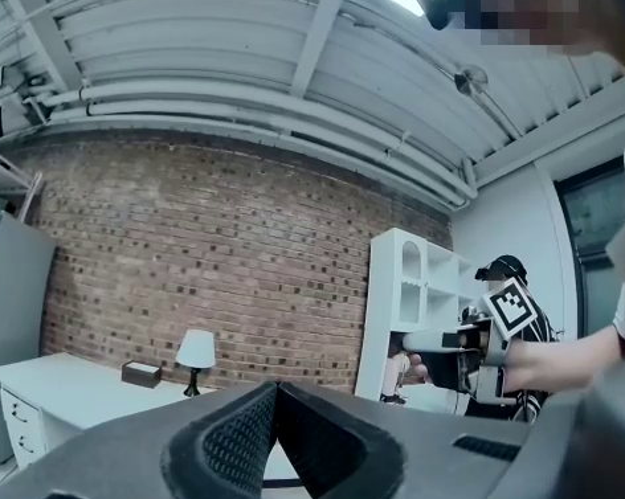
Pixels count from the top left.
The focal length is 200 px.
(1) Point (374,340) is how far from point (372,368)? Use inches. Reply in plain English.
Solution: The distance of point (372,368) from point (374,340) is about 7.0 inches.
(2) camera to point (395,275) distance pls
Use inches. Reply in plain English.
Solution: Relative to the camera, point (395,275) sits at a depth of 48.1 inches.
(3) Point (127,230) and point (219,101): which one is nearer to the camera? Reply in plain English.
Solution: Of the two, point (127,230) and point (219,101), the one nearest the camera is point (127,230).
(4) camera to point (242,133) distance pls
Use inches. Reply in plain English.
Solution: Point (242,133) appears at a camera distance of 57.3 inches.
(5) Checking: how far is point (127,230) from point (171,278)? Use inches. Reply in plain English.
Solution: Taking depth into account, point (127,230) and point (171,278) are 18.1 inches apart.
